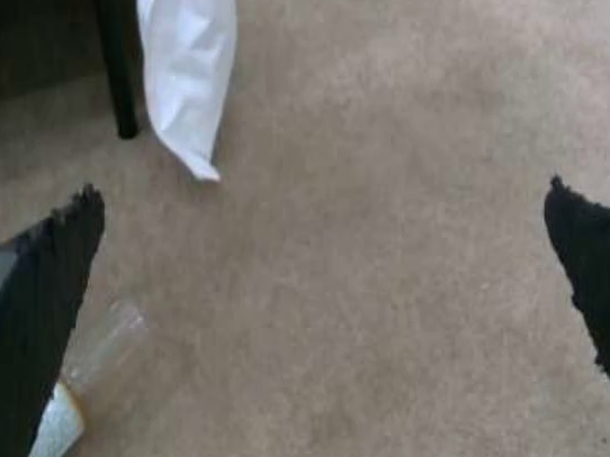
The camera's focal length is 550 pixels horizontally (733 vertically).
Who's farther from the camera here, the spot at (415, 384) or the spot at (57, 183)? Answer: The spot at (57, 183).
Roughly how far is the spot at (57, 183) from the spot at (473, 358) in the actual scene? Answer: 47.8cm.
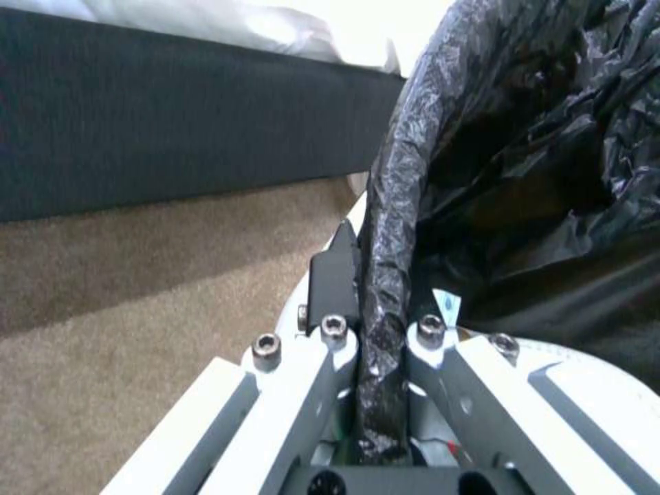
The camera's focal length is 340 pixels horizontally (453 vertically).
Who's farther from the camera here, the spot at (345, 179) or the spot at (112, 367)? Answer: The spot at (345, 179).
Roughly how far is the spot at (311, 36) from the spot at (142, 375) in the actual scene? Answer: 40.0cm.
